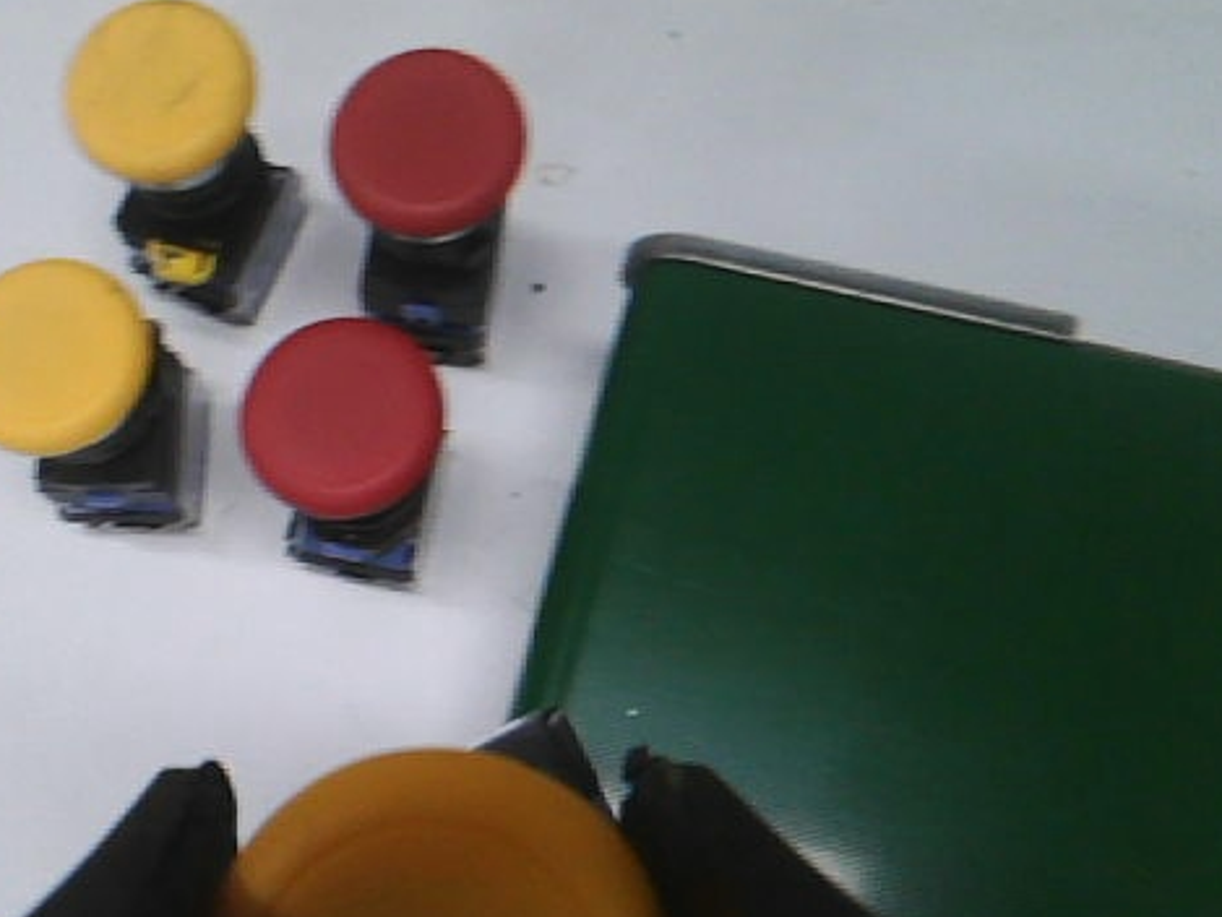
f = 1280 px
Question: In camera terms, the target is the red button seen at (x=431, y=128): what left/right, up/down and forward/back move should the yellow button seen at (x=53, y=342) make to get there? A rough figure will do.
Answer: Right 0.07 meters / up 0.04 meters / forward 0.00 meters.

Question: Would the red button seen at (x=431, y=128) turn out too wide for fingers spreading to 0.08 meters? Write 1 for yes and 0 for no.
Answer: 0

